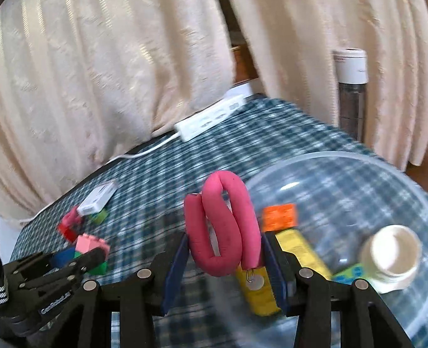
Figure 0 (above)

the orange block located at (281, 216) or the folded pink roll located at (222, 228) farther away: orange block
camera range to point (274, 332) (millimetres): 111
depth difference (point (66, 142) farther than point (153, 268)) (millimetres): 392
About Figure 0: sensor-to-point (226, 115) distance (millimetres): 464
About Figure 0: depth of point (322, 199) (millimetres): 197
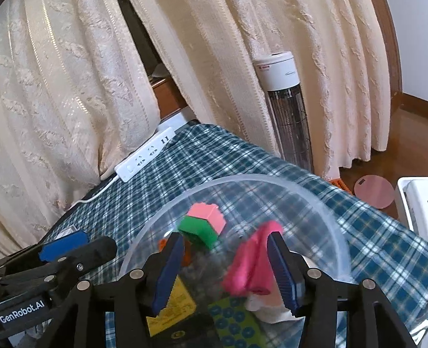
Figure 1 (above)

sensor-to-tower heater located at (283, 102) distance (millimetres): 511
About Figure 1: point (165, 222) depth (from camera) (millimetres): 237
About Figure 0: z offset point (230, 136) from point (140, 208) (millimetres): 80
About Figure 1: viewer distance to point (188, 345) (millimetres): 121
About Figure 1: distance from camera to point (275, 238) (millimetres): 100
